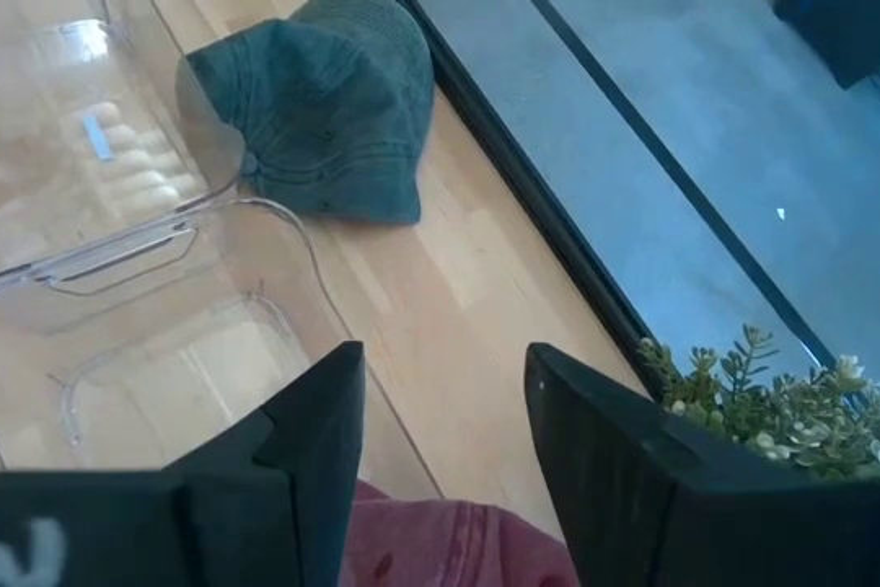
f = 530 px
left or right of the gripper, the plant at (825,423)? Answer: Right.
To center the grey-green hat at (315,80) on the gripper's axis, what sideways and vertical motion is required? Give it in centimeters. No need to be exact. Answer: 7 centimeters to the left, 7 centimeters up.
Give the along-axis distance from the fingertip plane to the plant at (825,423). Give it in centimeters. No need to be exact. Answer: 8 centimeters.
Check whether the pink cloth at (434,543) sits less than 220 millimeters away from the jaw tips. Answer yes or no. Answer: Yes.
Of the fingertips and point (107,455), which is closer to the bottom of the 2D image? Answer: Point (107,455).
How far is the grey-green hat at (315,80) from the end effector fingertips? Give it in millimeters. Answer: 338 millimeters.
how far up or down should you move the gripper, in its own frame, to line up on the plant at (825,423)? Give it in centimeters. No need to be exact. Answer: 7 centimeters down.
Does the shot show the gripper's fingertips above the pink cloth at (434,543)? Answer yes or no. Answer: Yes.
